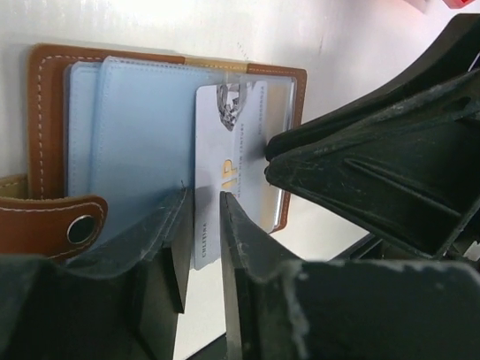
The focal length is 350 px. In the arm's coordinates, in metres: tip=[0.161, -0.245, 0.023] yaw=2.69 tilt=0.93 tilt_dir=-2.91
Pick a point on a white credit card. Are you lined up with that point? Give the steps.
White credit card: at (231, 163)
Spot straight below the gripper: (191, 189)
Gap right in the picture: about 0.028 m
Gap up in the picture: about 0.004 m
Picture right, in the arm's axes = (cos(yaw), sin(yaw)) = (cos(2.69), sin(2.69)) = (-0.900, 0.436)
Picture up, in the arm's axes = (-sin(yaw), cos(yaw)) = (-0.436, -0.900)
Move = gap right * picture right + gap up * picture up = 0.028 * (-0.900, 0.436) + 0.004 * (-0.436, -0.900) = (-0.027, 0.009) m
Target = tip + move = (0.161, -0.245) + (-0.027, 0.009) = (0.134, -0.236) m
Distance to move = sqrt((-0.027)^2 + 0.009^2) = 0.028 m
Lined up (within 0.02 m)? 0.028 >= 0.02, so no
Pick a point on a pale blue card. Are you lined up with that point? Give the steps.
Pale blue card: at (144, 111)
Spot straight below the gripper: (191, 189)
Gap right in the picture: about -0.021 m
Gap up in the picture: about 0.038 m
Picture right, in the arm's axes = (cos(yaw), sin(yaw)) = (cos(2.69), sin(2.69)) = (-0.900, 0.436)
Picture up, in the arm's axes = (-sin(yaw), cos(yaw)) = (-0.436, -0.900)
Move = gap right * picture right + gap up * picture up = -0.021 * (-0.900, 0.436) + 0.038 * (-0.436, -0.900) = (0.002, -0.043) m
Target = tip + move = (0.161, -0.245) + (0.002, -0.043) = (0.163, -0.288) m
Distance to move = sqrt(0.002^2 + (-0.043)^2) = 0.043 m
Lined up (within 0.02 m)? 0.043 >= 0.02, so no
